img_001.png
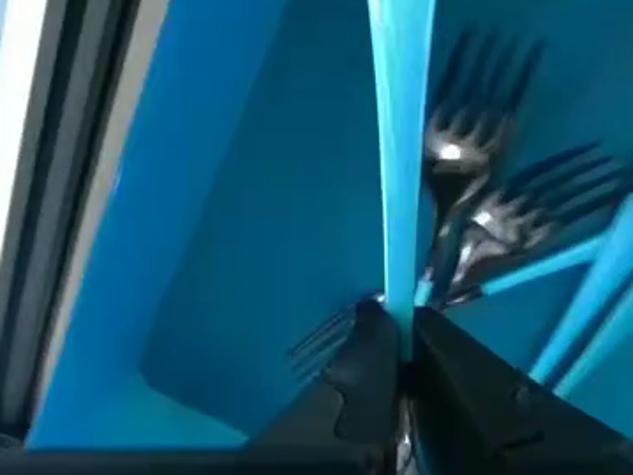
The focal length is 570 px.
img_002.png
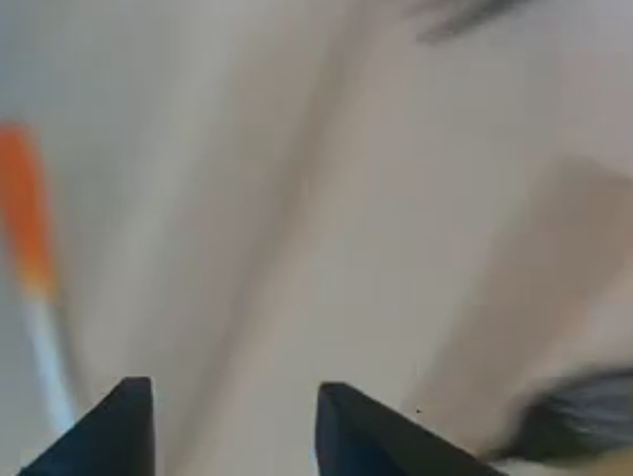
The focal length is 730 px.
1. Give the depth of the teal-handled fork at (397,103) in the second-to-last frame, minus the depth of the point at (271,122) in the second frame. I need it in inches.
-4.5
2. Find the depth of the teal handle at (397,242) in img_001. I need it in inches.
3.8
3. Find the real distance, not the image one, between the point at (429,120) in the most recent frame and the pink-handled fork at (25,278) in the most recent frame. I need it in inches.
5.3
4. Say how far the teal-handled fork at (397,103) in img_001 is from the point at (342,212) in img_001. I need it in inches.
4.6
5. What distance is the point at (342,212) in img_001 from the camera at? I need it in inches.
8.3
